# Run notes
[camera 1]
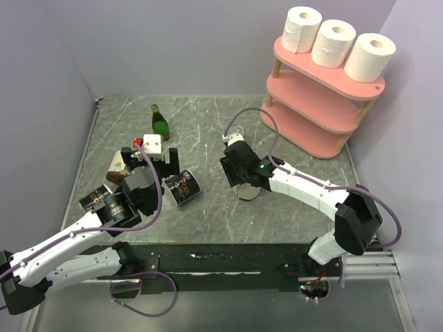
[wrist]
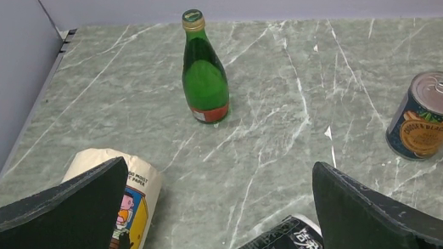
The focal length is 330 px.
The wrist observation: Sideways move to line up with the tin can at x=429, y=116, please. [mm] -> 245mm right
